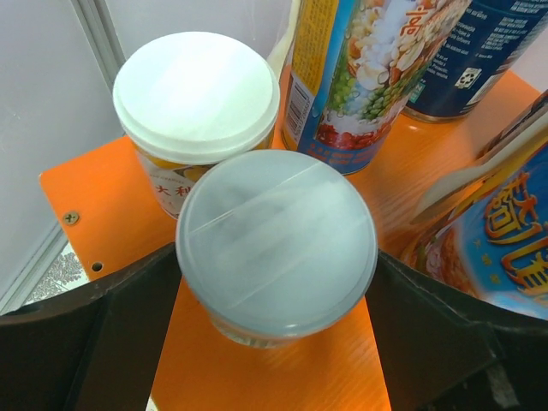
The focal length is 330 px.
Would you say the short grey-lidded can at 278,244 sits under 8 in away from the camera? Yes
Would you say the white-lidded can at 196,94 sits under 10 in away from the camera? Yes
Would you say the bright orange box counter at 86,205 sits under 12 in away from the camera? Yes
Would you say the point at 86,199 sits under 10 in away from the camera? Yes
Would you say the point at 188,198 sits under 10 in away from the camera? Yes
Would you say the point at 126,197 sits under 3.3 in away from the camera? No
